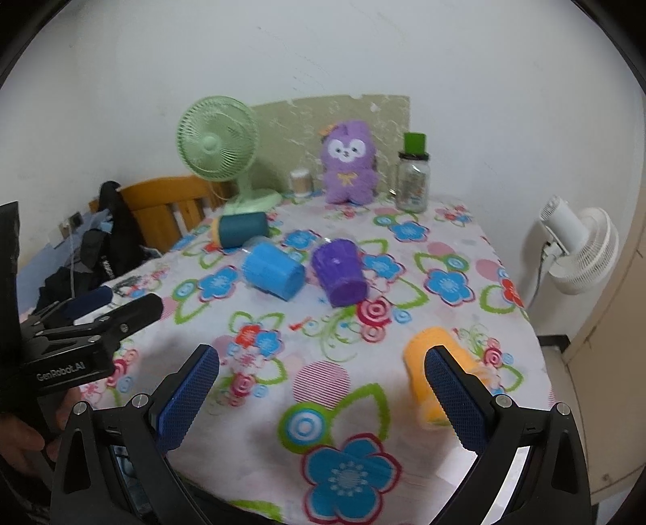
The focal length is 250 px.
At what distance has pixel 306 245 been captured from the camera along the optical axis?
467mm

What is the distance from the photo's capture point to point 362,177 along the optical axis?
567 mm

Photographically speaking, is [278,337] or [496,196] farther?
[496,196]

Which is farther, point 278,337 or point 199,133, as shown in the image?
point 199,133

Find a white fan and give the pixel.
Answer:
(577,250)

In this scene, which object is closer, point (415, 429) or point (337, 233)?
point (415, 429)

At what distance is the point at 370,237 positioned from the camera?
47.0 centimetres

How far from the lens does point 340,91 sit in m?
0.520

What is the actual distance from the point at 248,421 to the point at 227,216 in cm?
39.2

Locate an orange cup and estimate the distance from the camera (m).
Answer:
(418,355), 0.209 m

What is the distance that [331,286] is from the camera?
0.304 meters

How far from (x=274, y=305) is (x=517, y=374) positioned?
33.5 cm

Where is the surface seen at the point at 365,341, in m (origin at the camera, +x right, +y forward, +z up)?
(0.052, 0.282, -0.076)

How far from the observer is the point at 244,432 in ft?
0.662

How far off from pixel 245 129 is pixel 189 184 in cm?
39.5

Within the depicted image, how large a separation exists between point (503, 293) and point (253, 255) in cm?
38.2

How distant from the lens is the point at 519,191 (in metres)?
0.547

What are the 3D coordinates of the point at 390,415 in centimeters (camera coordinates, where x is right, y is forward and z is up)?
(6.7, 20.6, -13.4)

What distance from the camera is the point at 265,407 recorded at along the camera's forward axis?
0.737ft
